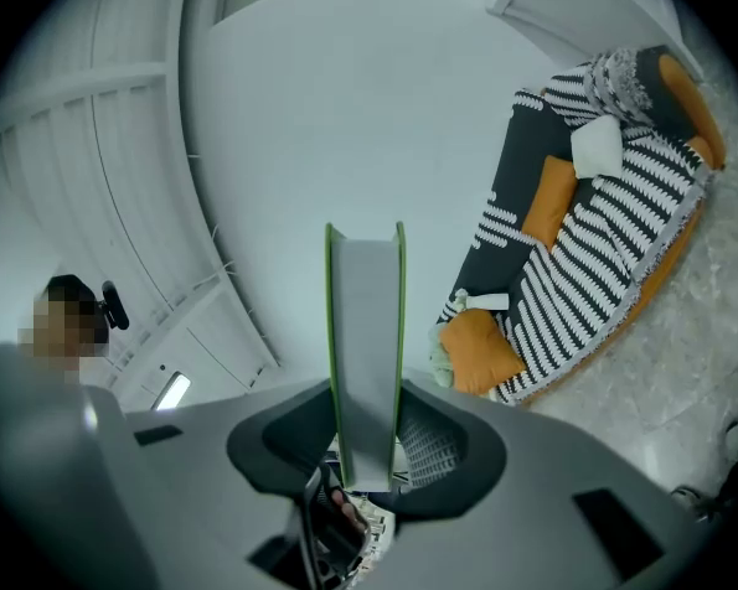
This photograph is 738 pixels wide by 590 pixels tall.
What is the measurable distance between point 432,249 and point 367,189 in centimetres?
48.9

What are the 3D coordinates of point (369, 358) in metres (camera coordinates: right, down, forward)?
(0.000, 0.033, 0.094)

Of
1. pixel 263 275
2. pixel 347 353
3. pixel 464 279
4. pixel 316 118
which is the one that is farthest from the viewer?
pixel 263 275

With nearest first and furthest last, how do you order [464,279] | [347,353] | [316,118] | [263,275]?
[347,353] < [316,118] < [464,279] < [263,275]

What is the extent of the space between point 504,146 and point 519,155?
7.8 cm

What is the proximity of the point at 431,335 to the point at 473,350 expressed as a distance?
0.498 meters

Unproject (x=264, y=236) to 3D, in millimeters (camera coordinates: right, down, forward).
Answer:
(-790, -441, 1279)

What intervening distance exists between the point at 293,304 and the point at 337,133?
1.438 metres

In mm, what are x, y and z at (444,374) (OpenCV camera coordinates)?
(467, 499, 1068)

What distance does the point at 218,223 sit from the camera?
4.314ft

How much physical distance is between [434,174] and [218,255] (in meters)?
1.900

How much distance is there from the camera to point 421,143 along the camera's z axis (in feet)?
2.248

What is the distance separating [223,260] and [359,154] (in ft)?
5.520

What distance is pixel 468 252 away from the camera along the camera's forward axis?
3.167ft

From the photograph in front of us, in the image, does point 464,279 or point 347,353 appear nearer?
point 347,353

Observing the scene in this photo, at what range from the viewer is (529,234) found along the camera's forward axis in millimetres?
678

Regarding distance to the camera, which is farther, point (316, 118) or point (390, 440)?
point (316, 118)

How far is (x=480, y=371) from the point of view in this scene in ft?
2.564

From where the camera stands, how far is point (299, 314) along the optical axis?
1.795 metres

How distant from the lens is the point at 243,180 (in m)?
1.008

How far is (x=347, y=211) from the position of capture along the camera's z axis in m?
1.003

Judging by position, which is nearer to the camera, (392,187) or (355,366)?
(355,366)

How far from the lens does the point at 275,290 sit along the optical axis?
5.458 ft
